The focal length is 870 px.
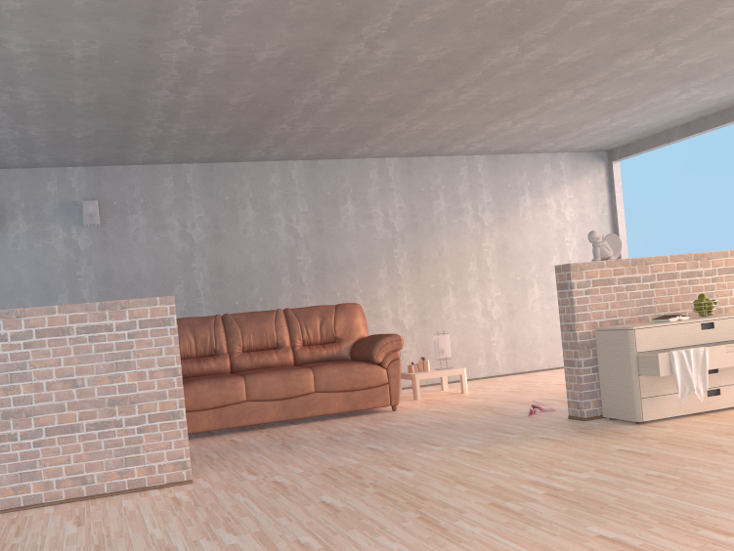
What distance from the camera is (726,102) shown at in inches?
311

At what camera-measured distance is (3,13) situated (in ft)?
14.3

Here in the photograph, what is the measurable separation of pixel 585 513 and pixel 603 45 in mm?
3516

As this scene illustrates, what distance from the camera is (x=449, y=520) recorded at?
3433 millimetres

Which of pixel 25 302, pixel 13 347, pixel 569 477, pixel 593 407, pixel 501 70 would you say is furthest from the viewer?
pixel 25 302

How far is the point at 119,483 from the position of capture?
4755mm

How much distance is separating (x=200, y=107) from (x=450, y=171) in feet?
12.1

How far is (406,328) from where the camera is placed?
9215 millimetres

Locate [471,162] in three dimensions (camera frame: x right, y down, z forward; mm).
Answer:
(1157, -1244, 9584)

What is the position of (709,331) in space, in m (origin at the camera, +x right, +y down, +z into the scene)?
(2.21, 0.36, 5.48)

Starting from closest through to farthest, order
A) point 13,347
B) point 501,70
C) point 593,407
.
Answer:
point 13,347, point 593,407, point 501,70

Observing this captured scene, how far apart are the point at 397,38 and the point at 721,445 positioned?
9.69 feet

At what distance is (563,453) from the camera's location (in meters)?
4.59

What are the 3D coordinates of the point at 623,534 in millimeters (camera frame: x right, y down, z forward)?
(899, 911, 2968)

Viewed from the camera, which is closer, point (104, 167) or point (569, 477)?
point (569, 477)

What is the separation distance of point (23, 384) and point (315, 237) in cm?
462

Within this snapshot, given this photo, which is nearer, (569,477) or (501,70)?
(569,477)

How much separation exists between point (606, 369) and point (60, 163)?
17.4 ft

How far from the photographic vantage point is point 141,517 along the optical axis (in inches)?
162

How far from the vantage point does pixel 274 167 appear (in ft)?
29.2

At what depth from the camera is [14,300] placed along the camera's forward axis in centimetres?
806

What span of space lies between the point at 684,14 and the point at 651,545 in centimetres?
358
